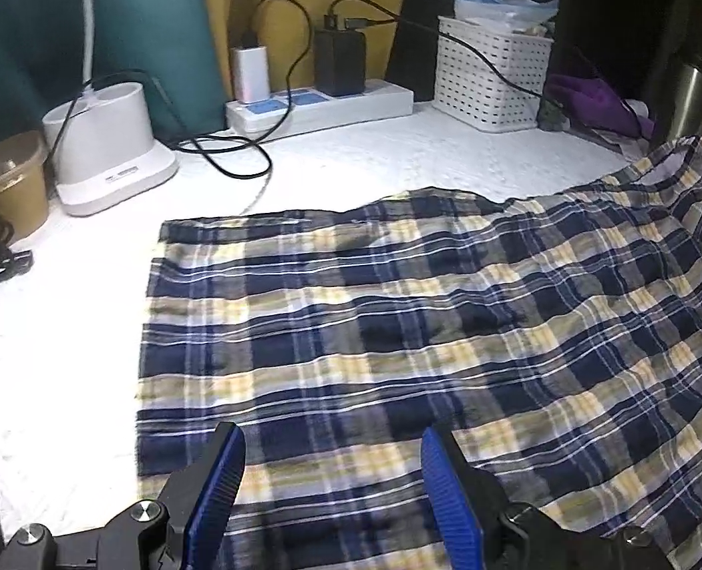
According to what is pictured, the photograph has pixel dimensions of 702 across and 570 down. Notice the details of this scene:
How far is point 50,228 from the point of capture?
0.825 ft

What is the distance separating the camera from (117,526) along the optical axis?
0.201 feet

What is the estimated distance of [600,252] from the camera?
0.22 metres

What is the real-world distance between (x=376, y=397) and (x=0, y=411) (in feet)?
0.61

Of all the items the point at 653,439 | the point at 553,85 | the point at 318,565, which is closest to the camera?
the point at 318,565

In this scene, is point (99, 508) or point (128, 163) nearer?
point (99, 508)

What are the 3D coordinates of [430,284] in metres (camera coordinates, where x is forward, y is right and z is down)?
(0.202, 0.039, -0.001)

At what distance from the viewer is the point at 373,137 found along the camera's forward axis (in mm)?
370

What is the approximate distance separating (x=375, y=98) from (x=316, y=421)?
34.9 centimetres

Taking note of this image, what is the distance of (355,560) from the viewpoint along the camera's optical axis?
109mm

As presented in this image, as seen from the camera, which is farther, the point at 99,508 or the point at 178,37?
the point at 178,37

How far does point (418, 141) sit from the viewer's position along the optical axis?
370 millimetres

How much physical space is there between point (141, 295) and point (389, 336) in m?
0.14

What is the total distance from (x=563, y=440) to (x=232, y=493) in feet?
0.41

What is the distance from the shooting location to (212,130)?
367 mm

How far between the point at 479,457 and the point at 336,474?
53 mm

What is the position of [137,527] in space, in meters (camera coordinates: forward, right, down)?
(0.062, -0.042, 0.047)

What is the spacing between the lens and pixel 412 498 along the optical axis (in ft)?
0.41

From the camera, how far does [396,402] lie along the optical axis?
0.502 ft

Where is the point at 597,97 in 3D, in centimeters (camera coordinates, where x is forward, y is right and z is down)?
(40.8, 30.6, -24.2)

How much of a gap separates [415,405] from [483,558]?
0.09 metres

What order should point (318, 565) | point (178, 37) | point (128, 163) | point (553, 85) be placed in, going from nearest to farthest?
1. point (318, 565)
2. point (178, 37)
3. point (128, 163)
4. point (553, 85)
